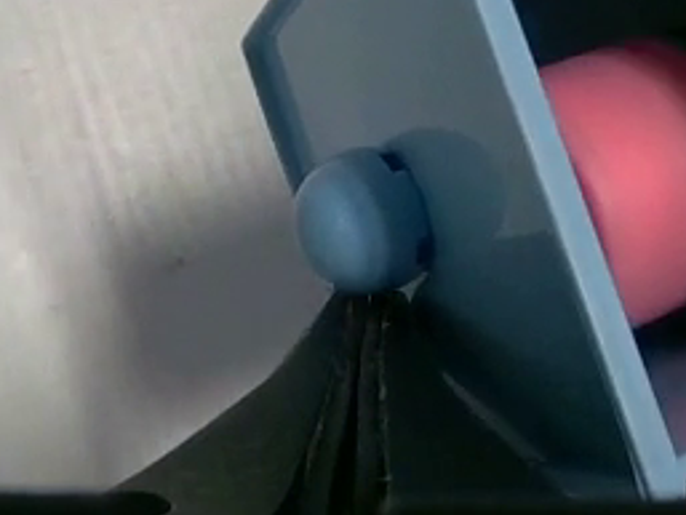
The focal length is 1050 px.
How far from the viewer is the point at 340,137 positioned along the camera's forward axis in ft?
0.50

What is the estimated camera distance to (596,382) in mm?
106

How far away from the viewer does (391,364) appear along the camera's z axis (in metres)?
0.11

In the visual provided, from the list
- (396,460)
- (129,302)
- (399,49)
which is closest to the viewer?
(396,460)

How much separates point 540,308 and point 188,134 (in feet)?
0.51

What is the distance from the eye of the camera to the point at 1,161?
0.780 feet

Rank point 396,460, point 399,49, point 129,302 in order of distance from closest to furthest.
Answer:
point 396,460 < point 399,49 < point 129,302

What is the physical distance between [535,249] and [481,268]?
0.045 ft

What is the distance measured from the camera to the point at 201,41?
256 mm

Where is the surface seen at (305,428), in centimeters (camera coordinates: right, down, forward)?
(-0.3, 1.5, 9.6)

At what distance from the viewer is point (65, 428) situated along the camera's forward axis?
0.770 feet

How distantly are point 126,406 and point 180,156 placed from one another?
0.06 m

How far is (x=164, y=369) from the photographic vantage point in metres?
0.24

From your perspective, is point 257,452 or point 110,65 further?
point 110,65

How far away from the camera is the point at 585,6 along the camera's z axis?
0.18m

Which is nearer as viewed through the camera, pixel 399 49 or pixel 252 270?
pixel 399 49

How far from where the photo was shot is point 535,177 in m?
0.10

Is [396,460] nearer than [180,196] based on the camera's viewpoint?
Yes

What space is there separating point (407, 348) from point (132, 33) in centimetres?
15.6

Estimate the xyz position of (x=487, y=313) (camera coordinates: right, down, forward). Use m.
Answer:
(0.017, 0.007, 0.124)

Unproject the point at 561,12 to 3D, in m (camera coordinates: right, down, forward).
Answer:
(0.038, -0.042, 0.176)

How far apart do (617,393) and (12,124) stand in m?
0.18
